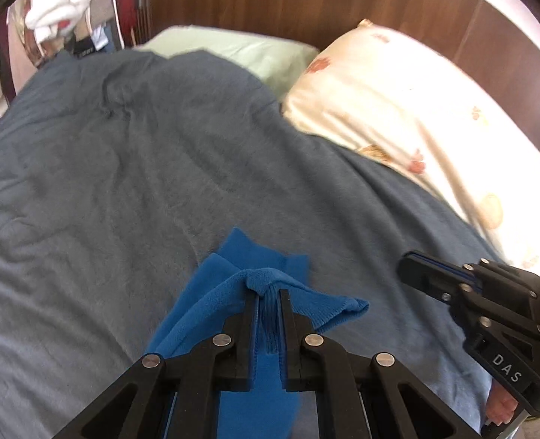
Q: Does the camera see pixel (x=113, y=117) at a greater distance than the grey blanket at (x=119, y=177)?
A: yes
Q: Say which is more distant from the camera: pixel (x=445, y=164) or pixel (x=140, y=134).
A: pixel (x=140, y=134)
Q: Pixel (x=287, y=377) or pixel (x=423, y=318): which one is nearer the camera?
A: pixel (x=287, y=377)
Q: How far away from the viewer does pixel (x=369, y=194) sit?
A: 23.8 centimetres
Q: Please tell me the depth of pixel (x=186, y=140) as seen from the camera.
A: 26.1 centimetres
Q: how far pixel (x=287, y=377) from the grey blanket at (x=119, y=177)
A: 28.6 centimetres
